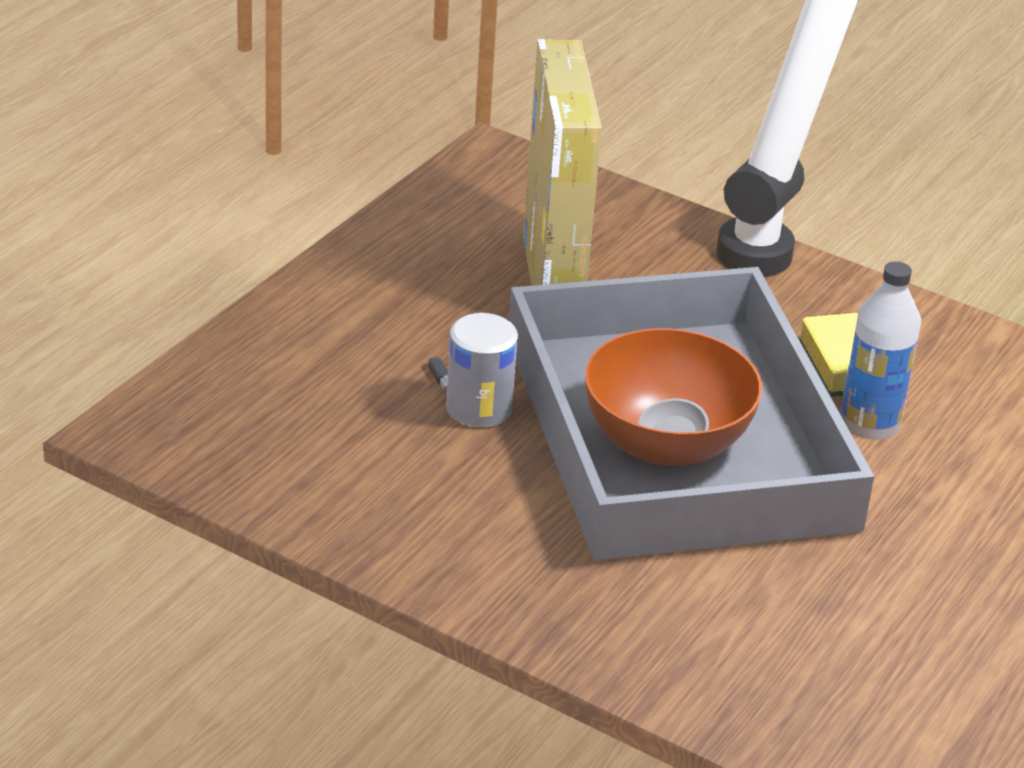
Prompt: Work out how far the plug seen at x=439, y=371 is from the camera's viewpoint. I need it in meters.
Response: 2.75

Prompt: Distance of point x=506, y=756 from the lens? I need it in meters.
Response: 3.12

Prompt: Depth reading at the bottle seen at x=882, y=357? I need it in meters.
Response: 2.65

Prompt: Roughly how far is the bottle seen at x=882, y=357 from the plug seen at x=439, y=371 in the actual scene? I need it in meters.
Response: 0.50

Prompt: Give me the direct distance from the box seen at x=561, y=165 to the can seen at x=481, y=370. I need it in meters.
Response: 0.26

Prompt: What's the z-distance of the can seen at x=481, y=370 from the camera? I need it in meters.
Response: 2.64

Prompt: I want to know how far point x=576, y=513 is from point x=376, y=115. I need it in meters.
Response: 1.98

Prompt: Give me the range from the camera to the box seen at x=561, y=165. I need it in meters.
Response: 2.71

